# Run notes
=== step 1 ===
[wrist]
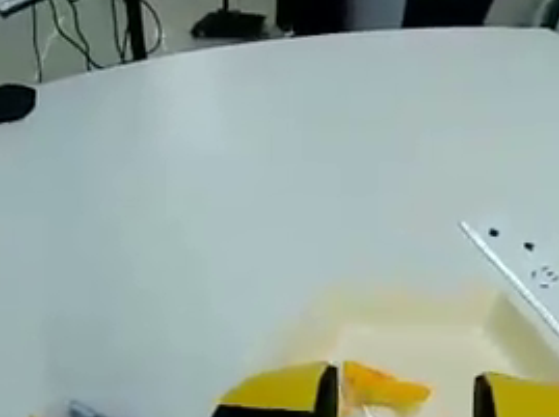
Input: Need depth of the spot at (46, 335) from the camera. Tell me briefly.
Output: 28.2 centimetres or so.
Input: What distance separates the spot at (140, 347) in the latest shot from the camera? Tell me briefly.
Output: Close to 27.8 centimetres.
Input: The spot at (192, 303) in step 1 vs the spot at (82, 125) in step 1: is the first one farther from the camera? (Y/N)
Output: N.
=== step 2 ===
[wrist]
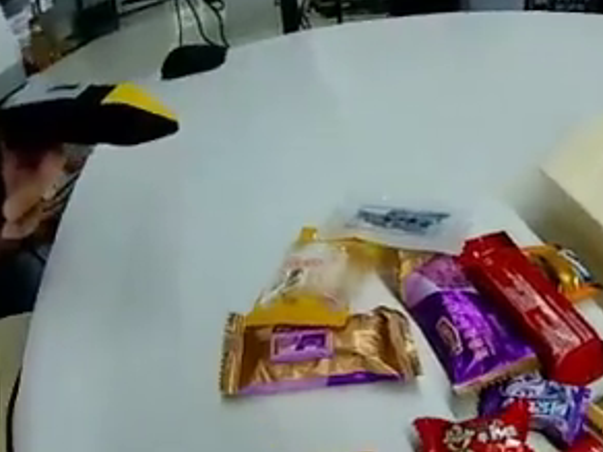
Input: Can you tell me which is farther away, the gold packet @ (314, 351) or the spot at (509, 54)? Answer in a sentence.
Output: That's the spot at (509, 54).
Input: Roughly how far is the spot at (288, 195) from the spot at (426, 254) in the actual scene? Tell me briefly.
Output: Just about 11.7 centimetres.
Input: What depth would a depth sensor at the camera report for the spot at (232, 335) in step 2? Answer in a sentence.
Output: The spot at (232, 335) in step 2 sits about 19.5 centimetres away.
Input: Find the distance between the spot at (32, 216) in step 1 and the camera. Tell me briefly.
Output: 37.1 centimetres from the camera.
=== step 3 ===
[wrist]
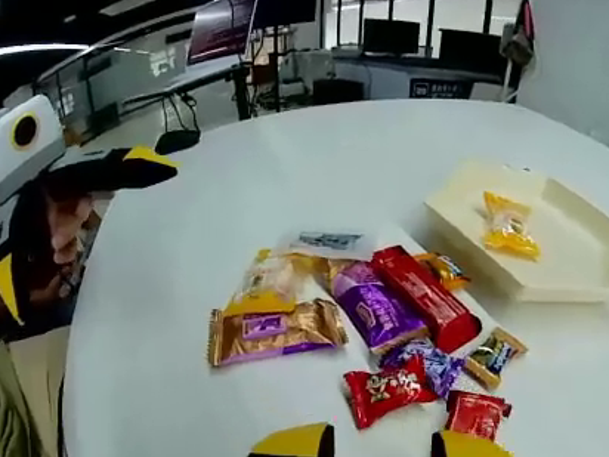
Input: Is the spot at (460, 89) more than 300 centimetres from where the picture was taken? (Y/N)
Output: N.
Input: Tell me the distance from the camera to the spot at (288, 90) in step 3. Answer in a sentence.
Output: The spot at (288, 90) in step 3 sits about 411.0 centimetres away.
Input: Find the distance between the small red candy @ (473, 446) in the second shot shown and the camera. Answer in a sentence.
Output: Its depth is about 12.5 centimetres.
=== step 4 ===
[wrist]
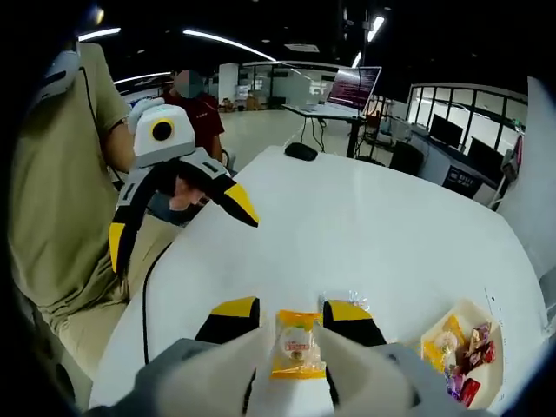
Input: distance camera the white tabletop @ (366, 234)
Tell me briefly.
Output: Somewhere near 28.3 centimetres.
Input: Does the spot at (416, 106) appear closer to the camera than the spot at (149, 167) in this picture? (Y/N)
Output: N.
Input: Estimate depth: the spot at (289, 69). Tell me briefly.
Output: 407.9 centimetres, roughly.
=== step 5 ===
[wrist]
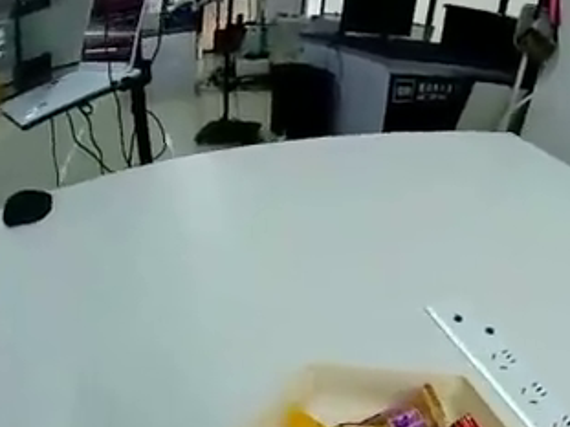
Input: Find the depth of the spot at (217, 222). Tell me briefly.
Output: 46.9 centimetres, roughly.
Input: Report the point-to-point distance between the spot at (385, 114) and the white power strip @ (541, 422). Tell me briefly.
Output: Somewhere around 199.2 centimetres.
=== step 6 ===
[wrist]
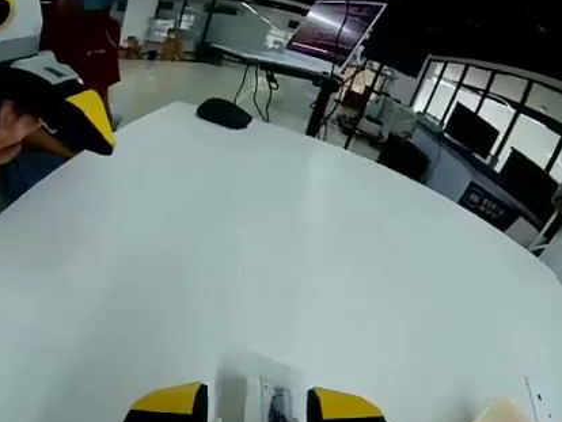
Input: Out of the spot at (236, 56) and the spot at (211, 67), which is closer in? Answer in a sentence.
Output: That would be the spot at (236, 56).
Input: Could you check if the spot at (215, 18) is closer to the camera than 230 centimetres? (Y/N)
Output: N.
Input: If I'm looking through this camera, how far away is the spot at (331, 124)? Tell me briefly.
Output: 420.6 centimetres.
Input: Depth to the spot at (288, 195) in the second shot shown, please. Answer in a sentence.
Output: Its depth is about 28.9 centimetres.
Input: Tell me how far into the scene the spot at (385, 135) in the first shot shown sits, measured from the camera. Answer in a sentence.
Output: The camera is 45.3 centimetres from the spot at (385, 135) in the first shot shown.
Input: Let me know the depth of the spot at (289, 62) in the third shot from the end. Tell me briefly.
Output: Roughly 398.1 centimetres from the viewpoint.
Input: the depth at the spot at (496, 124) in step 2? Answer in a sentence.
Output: It's about 32.1 centimetres away.
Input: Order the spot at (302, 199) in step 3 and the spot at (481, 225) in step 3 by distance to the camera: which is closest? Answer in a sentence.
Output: I'd say the spot at (481, 225) in step 3.
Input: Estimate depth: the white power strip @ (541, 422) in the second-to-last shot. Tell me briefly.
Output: Somewhere near 21.9 centimetres.
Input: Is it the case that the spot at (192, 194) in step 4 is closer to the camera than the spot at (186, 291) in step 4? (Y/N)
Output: N.
